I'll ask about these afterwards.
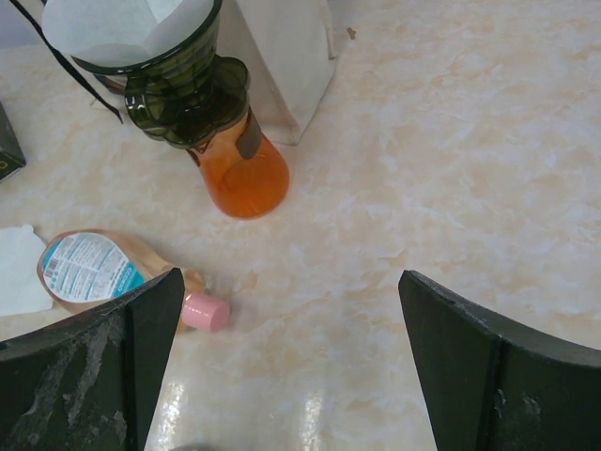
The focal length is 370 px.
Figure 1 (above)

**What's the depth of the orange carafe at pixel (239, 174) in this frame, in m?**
0.340

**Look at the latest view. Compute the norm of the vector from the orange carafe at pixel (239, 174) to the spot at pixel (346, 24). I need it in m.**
0.300

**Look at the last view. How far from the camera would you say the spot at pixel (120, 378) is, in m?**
0.096

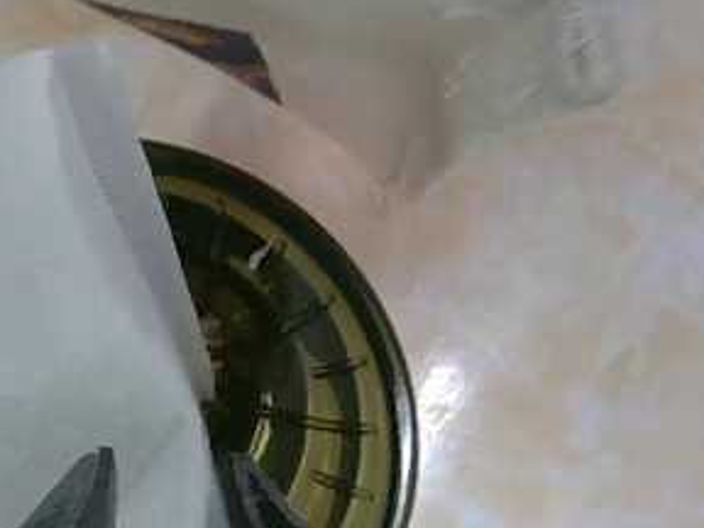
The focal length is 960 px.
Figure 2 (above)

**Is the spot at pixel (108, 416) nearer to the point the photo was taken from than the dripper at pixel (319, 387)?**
yes

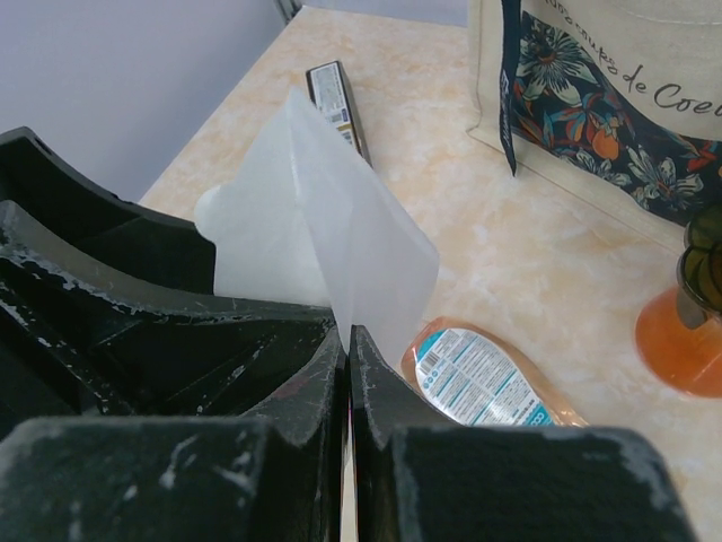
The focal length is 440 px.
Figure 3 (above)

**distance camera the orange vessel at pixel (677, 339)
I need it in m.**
0.313

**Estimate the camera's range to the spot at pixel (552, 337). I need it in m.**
0.389

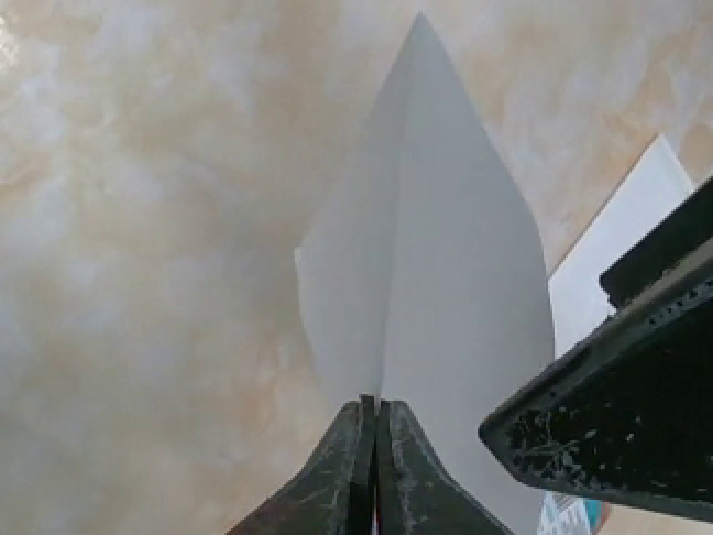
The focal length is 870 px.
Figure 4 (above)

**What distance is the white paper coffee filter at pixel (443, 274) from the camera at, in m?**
0.159

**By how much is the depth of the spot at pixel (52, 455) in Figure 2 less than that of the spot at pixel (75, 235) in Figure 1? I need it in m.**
0.219

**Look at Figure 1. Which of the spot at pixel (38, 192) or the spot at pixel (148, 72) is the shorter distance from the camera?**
spot at pixel (148, 72)

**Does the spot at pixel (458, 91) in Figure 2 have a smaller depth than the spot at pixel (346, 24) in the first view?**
yes

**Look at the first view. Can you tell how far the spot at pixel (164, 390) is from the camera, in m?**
0.331

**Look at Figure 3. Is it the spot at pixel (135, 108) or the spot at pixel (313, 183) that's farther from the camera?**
spot at pixel (135, 108)

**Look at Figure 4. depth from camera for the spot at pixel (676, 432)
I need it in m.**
0.122

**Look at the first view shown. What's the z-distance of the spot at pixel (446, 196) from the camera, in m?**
0.356

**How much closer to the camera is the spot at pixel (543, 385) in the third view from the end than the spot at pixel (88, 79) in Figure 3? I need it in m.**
0.194

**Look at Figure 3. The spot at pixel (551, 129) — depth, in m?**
0.416

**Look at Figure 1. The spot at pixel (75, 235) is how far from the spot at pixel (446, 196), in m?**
0.372

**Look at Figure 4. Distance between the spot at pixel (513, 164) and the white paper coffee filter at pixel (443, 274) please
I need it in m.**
0.190

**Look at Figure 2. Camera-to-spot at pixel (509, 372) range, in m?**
0.372

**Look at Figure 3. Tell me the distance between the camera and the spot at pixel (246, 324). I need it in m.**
0.141

